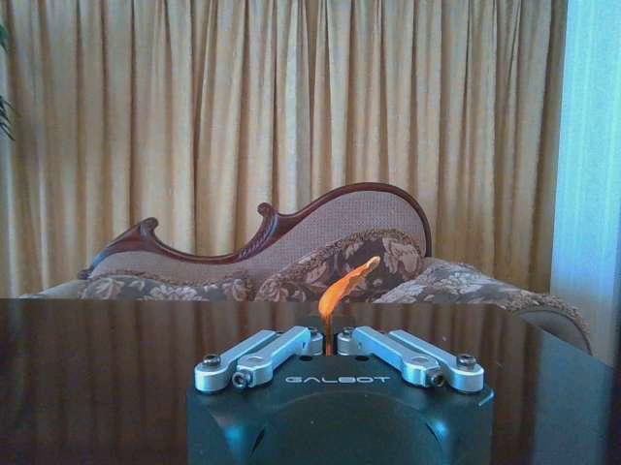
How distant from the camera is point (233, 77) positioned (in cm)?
231.4

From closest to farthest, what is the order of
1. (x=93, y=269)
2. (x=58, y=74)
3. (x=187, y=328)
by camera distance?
1. (x=187, y=328)
2. (x=93, y=269)
3. (x=58, y=74)

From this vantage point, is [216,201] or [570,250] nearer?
[570,250]

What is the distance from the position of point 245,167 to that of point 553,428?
2213 millimetres

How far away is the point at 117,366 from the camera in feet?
1.35

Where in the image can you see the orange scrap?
(345, 283)

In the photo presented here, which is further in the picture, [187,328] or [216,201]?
[216,201]

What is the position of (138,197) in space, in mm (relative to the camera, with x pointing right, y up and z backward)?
(-1051, 239, -2368)

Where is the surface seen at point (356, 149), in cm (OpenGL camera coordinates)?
(31.7, 54.2, -240.1)

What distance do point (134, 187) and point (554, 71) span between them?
8.968 ft

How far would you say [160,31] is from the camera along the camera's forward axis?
2.28 meters

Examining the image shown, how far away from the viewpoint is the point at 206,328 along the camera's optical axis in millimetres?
534

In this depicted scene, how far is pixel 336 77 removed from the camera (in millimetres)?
2333

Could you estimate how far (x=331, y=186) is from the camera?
7.796 ft

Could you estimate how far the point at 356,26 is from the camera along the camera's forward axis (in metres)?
2.33

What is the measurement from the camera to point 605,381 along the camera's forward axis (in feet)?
1.30

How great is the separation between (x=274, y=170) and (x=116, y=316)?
1.85 meters

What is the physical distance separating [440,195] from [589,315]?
1.02 metres
